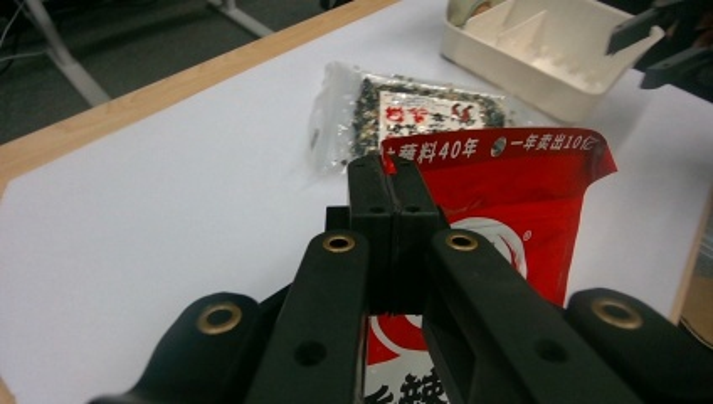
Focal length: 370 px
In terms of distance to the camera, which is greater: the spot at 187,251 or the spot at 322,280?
the spot at 187,251
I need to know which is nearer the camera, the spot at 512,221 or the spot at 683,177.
the spot at 512,221
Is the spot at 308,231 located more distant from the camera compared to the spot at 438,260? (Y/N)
Y
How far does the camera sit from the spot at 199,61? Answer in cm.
156.7 centimeters
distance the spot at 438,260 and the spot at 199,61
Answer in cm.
175.8 centimeters
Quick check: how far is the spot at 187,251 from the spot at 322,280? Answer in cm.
26.8 centimeters
